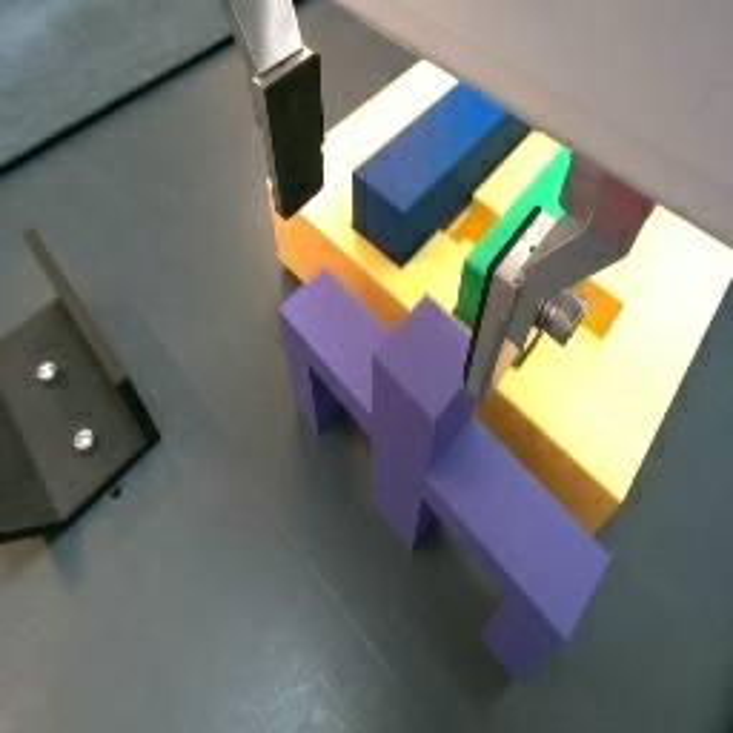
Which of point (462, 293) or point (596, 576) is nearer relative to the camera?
point (596, 576)

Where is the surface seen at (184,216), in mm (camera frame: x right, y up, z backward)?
(-135, 88, -347)

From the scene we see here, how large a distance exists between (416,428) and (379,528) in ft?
0.291

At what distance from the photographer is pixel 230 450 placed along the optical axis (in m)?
0.257

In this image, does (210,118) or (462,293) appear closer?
(462,293)

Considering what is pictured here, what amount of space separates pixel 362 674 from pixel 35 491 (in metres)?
0.185

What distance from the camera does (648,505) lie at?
238mm

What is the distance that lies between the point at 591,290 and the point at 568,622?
0.144 m

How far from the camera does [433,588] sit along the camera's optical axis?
22.1cm

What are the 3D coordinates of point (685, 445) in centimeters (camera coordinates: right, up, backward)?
(18.8, -3.4, -25.4)

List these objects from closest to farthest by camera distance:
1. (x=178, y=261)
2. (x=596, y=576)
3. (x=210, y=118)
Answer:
(x=596, y=576) → (x=178, y=261) → (x=210, y=118)

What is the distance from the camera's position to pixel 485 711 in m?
0.198

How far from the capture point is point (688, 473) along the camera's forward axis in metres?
0.246

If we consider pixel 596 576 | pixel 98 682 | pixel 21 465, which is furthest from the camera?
pixel 21 465

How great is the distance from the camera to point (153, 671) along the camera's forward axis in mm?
207

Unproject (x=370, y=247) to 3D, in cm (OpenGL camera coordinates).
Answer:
(0.7, 5.0, -25.1)

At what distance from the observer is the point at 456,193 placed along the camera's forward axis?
25.8 cm

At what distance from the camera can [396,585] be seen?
22.2cm

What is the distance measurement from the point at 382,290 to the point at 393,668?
5.53 inches

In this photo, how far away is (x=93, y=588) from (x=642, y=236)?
32.9cm

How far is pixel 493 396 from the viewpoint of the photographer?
21.4 cm

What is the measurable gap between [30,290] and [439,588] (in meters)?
0.314

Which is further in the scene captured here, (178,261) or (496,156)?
(178,261)
